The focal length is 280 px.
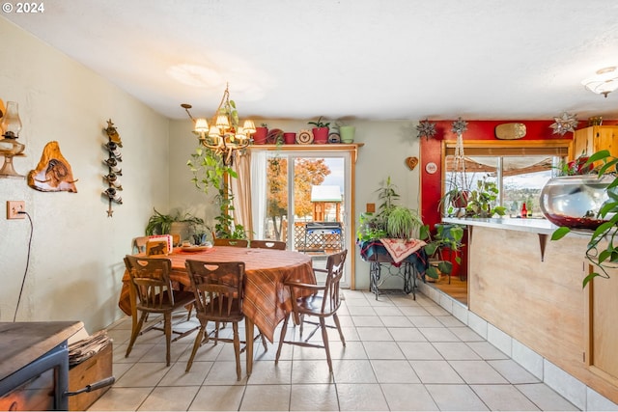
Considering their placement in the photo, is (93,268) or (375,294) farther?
(375,294)

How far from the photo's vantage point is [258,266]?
6.95ft

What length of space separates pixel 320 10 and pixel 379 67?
0.90 metres

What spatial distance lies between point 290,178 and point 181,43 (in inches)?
88.7

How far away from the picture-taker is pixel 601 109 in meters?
3.57

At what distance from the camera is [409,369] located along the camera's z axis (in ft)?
6.86

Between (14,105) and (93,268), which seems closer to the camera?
(14,105)

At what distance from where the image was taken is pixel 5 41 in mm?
1849

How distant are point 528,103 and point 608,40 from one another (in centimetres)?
135

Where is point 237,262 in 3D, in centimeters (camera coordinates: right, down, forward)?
(-48, 38, 190)

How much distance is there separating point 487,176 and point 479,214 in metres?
0.93

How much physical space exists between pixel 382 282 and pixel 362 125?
2.21 meters

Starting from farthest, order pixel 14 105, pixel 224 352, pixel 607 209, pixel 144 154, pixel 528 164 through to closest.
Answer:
pixel 528 164
pixel 144 154
pixel 224 352
pixel 14 105
pixel 607 209

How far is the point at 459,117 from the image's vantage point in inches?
153

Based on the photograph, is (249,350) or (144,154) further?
(144,154)

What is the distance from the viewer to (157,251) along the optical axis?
250 cm

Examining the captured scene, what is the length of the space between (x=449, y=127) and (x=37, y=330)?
4.48m

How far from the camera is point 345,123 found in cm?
405

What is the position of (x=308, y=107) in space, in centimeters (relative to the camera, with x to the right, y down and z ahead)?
(-1, -121, 351)

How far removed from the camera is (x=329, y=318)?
3049 millimetres

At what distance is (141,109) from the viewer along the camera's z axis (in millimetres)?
3346

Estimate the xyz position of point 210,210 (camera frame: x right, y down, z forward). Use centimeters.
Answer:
(-139, 7, 401)

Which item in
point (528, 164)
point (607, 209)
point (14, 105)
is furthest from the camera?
point (528, 164)
